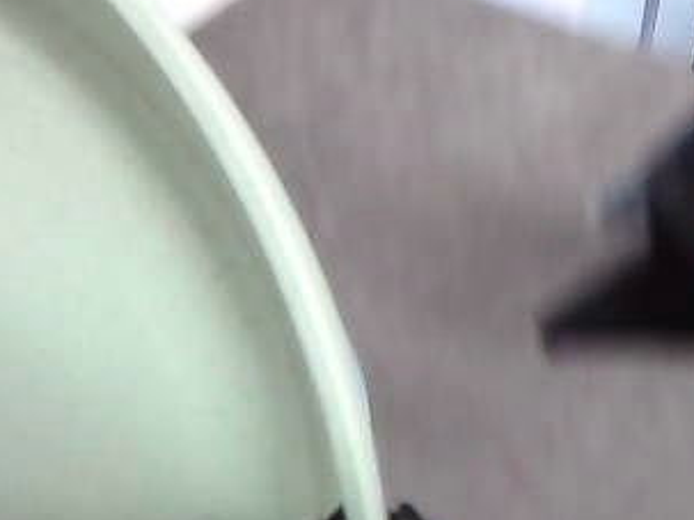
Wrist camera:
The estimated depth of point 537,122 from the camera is 0.931 m.
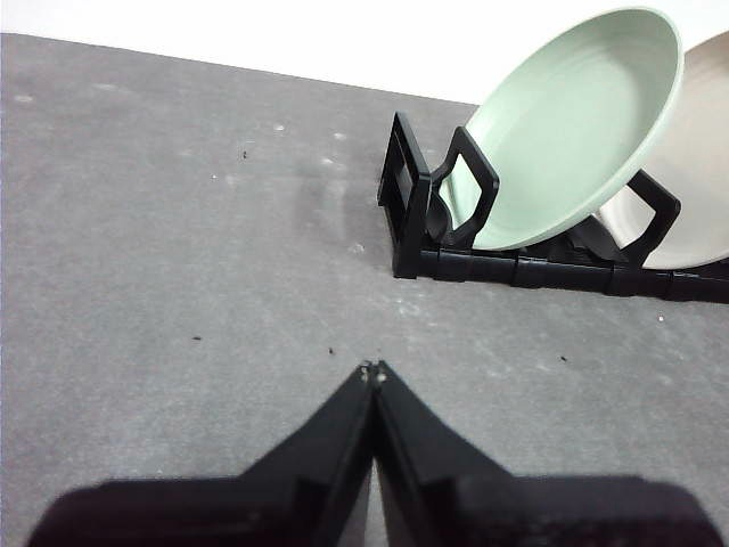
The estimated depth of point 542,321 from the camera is 0.354 m.
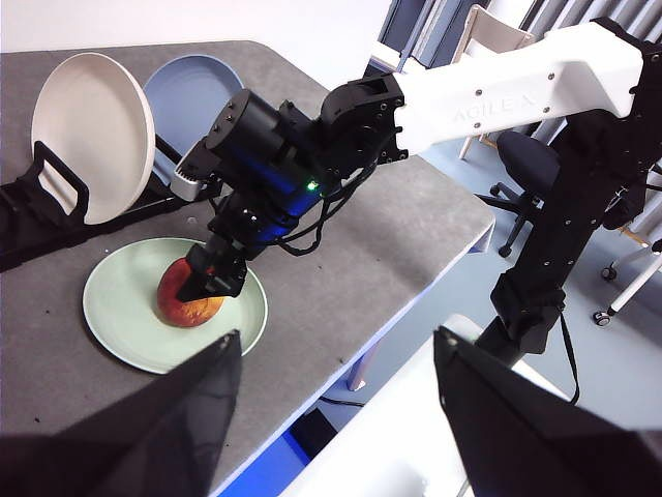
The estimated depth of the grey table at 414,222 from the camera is 0.897 m.
